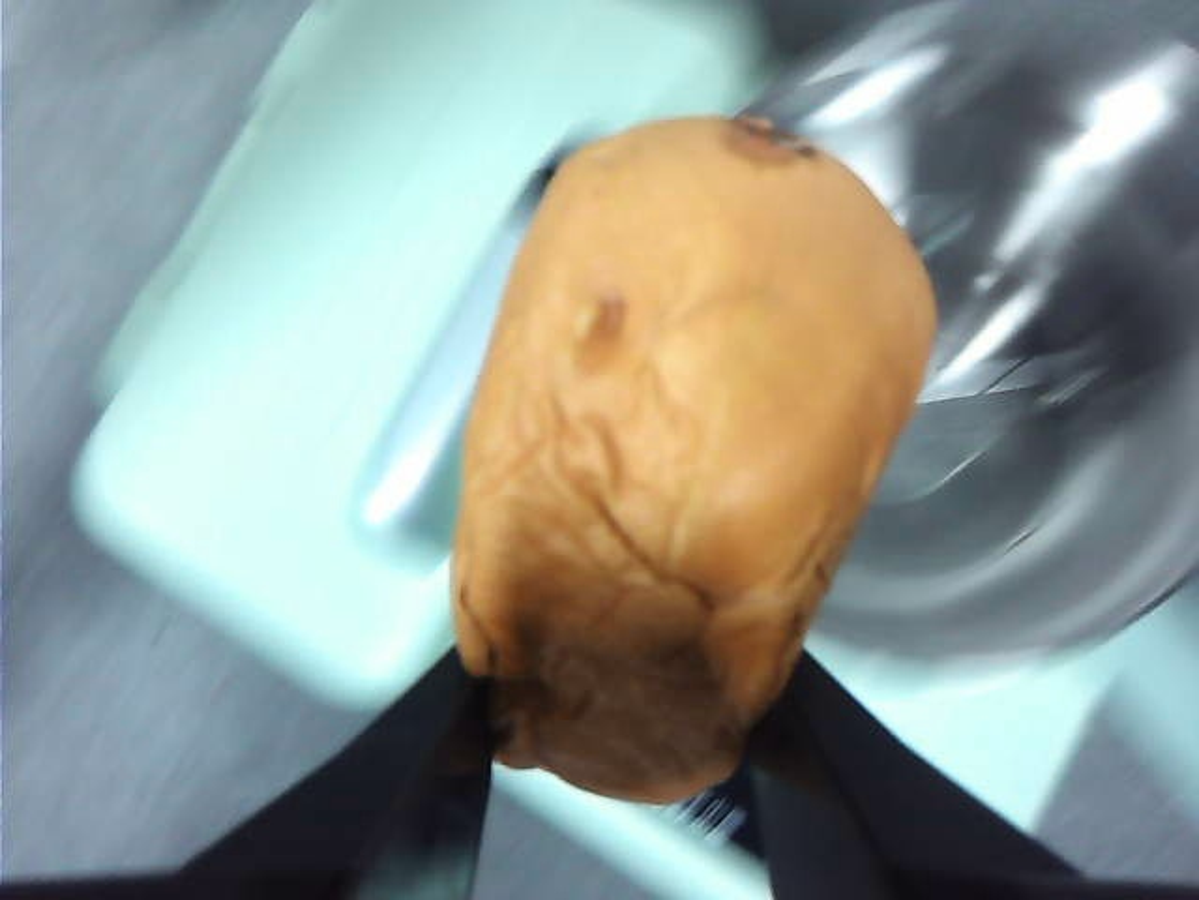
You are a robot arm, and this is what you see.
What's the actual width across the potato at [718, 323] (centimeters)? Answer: Around 4.5 centimeters across.
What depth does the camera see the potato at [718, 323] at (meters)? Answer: Maybe 0.083 meters.
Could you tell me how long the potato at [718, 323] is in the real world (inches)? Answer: around 3.2 inches
